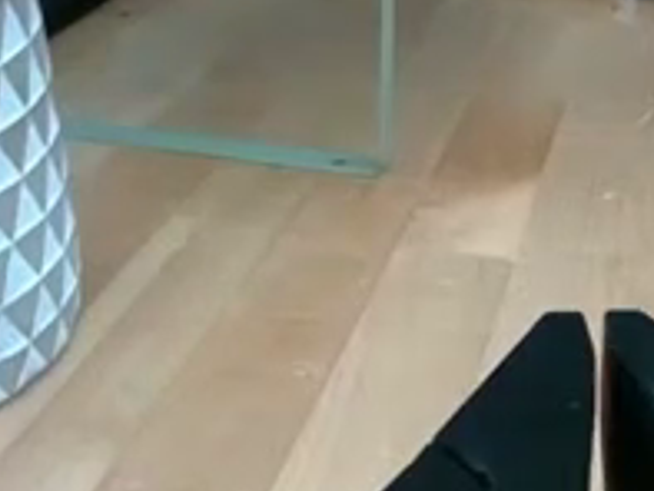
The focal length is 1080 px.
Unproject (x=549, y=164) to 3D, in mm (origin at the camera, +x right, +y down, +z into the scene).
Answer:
(100, -36, 473)

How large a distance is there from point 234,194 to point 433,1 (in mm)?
263

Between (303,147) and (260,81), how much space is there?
0.262 ft

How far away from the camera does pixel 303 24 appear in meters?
0.630

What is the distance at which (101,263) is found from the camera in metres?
0.415

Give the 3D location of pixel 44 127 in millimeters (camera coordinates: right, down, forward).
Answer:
(-82, -36, 333)

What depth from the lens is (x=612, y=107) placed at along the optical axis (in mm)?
524

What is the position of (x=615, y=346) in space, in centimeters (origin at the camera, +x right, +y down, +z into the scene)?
(2.6, 0.9, 9.3)

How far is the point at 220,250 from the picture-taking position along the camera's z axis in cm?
42.0

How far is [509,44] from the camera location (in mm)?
596

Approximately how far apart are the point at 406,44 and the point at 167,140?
6.48 inches

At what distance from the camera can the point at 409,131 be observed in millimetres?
506

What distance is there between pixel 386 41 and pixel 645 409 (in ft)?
1.212

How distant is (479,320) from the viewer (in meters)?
0.375

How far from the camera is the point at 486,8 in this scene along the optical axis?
650 millimetres

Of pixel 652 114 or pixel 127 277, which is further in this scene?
pixel 652 114

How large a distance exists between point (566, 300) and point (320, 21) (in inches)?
11.91

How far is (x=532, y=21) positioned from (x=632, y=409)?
0.570 meters

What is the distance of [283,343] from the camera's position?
1.207 ft
